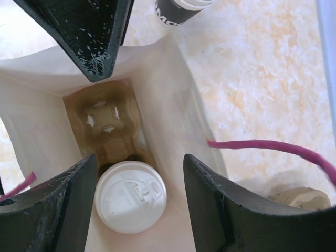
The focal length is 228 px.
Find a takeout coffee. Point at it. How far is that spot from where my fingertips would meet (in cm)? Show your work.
Where the fingertips would meet: at (140, 159), depth: about 14.9 cm
Takeout coffee: at (130, 197), depth: about 27.6 cm
Forward = object depth - fingertip depth = 27.6 - 14.9 = 12.7 cm
Right of the fingertips: about -1.6 cm
Down from the fingertips: about 6.4 cm
Distance = sqrt(forward^2 + right^2 + down^2) = sqrt(12.7^2 + (-1.6)^2 + 6.4^2) = 14.3 cm
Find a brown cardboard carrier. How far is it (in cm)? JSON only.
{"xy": [104, 123], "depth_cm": 38.6}
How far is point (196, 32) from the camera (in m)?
0.44
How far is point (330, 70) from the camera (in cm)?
52.8
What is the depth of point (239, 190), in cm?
9.0
